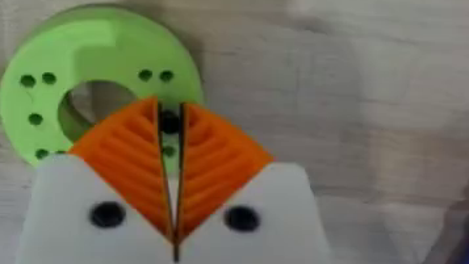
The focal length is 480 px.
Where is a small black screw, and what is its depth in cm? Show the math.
Position in the image: (107, 212)
Edge pixels: (89, 214), (125, 214)
Size in the image = 125 − 89 = 36 px
Physical size ≈ 1.1 cm
Depth = focal length × physical size ÷ size in the image = 480 × 1.1 ÷ 36 = 14.7 cm
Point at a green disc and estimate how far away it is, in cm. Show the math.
Position in the image: (97, 42)
Edge pixels: (0, 106), (177, 40)
Size in the image = √((177 − 0)² + (106 − 40)²) = 189 px
Physical size ≈ 8.0 cm
Depth = focal length × physical size ÷ size in the image = 480 × 8.0 ÷ 189 = 20.3 cm
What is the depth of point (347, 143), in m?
0.238
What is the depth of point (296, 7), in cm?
20.2
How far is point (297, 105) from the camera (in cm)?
22.7
